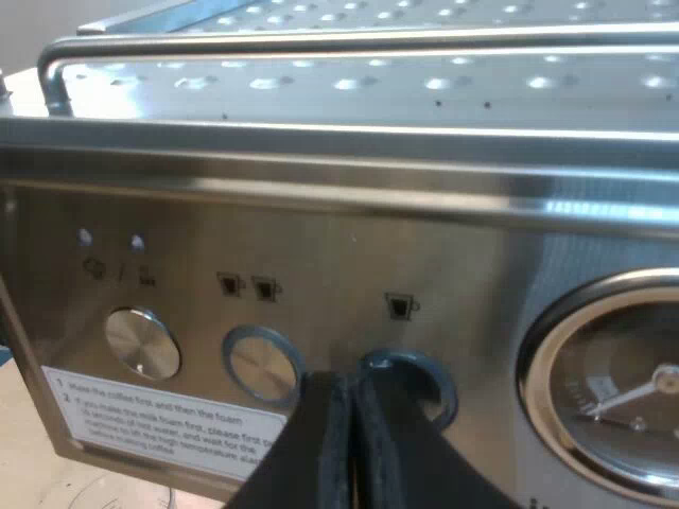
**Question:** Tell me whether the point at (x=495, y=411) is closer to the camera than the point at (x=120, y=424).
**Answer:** yes

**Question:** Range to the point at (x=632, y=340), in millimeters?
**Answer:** about 106 mm

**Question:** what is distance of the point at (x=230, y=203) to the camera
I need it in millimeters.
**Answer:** about 119 mm

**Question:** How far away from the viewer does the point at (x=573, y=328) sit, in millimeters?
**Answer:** about 106 mm

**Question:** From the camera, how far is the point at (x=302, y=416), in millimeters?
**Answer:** about 89 mm

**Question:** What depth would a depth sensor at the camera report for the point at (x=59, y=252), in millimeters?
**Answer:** about 143 mm

